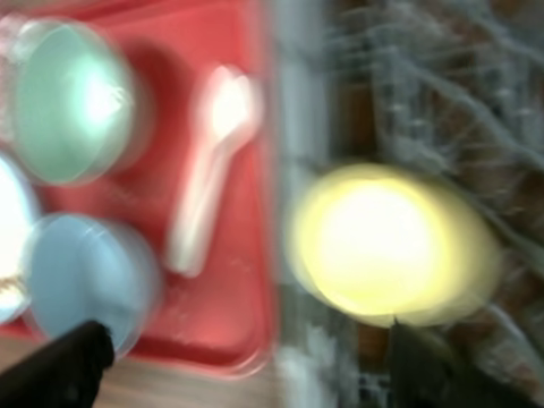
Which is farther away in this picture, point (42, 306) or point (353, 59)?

point (42, 306)

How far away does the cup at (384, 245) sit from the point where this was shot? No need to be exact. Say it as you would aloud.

fourteen centimetres

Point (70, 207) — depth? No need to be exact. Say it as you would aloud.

thirty-two centimetres

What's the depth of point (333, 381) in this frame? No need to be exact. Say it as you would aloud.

eighteen centimetres

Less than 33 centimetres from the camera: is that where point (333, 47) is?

yes

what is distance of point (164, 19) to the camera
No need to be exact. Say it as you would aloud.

twenty-eight centimetres

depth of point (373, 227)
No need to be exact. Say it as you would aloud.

fourteen centimetres

